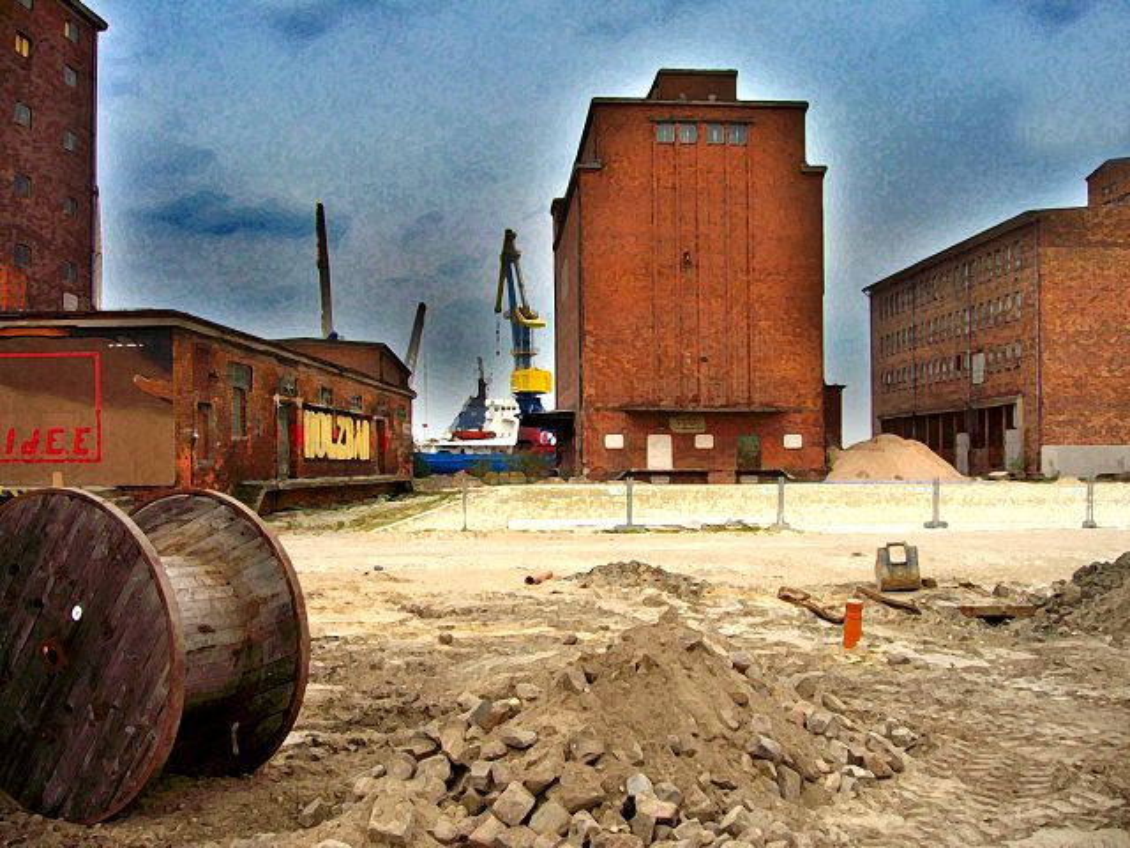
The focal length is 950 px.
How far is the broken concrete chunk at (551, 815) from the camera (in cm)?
460.5
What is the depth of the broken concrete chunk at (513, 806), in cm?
466.4
